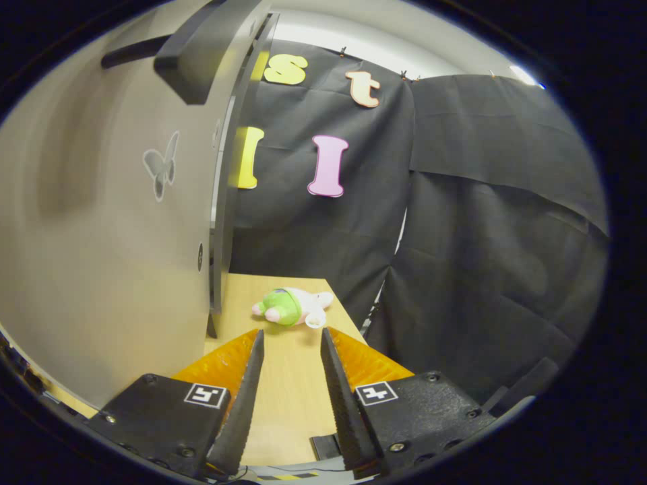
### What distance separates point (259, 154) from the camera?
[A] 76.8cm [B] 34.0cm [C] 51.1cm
[A]

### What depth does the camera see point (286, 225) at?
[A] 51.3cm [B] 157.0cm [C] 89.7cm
[C]

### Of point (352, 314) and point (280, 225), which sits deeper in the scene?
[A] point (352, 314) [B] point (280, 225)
[A]

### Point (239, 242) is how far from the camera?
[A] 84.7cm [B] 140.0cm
[A]

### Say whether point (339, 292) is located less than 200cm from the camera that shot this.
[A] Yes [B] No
[A]

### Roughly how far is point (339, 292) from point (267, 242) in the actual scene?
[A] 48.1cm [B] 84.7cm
[A]

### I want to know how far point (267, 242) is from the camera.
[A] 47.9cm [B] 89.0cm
[B]

